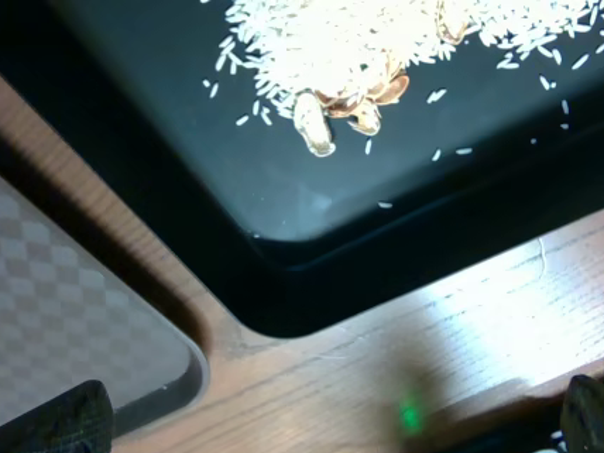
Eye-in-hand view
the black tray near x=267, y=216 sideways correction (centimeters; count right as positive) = -3.0
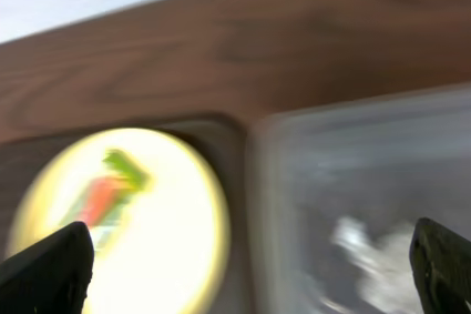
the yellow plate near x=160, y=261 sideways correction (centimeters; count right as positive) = -6.9
